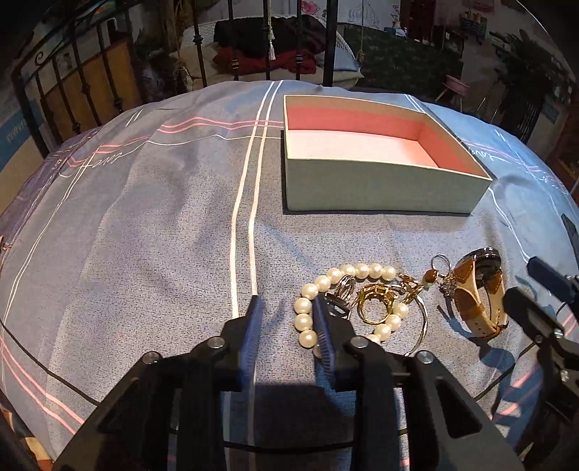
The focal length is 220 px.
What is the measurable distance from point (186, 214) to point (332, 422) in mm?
172

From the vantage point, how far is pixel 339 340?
0.081m

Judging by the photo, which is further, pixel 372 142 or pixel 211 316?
pixel 372 142

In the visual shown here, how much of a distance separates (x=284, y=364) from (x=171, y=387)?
0.059m

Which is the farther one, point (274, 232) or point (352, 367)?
point (274, 232)

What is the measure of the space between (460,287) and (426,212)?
94mm

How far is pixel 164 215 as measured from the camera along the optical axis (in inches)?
6.41

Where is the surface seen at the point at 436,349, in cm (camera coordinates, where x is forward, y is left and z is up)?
(10.3, -9.0, -6.4)

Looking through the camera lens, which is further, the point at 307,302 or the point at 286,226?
the point at 286,226

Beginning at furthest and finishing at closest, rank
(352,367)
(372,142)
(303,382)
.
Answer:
(372,142), (303,382), (352,367)

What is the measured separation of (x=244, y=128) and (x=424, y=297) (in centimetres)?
26.7

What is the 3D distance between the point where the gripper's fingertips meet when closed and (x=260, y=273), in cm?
2.5

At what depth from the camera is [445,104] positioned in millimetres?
1859

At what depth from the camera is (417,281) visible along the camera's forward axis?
0.426 feet

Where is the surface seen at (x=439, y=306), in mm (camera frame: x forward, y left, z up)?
(121, -101, -42)

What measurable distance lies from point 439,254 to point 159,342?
20.4cm

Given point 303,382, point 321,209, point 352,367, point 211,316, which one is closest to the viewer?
point 352,367

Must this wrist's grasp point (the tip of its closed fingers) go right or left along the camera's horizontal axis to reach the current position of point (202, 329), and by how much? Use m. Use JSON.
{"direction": "left", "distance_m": 0.049}

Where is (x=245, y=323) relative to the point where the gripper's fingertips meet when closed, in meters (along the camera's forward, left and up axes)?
(-0.035, 0.020, -0.001)

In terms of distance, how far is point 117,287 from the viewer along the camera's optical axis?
0.405 ft

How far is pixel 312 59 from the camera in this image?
39.84 inches

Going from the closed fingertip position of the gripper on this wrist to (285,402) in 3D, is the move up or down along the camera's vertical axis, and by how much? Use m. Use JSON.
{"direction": "down", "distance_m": 0.044}

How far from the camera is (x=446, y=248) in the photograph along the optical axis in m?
0.150

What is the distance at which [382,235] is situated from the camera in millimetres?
156

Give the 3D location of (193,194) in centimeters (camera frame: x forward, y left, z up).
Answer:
(17.5, 8.2, 4.3)

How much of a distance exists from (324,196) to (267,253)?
59mm

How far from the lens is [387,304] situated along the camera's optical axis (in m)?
0.121
